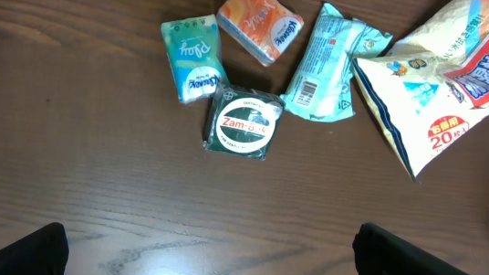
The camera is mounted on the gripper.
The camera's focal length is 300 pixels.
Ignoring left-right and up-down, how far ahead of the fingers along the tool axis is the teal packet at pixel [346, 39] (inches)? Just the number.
9.2

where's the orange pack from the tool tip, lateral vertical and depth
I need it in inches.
right 1.7, up 1.9, forward 9.1

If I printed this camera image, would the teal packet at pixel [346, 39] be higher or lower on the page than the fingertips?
higher

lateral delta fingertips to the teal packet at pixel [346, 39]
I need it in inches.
right 5.3

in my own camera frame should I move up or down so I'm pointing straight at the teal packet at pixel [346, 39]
up

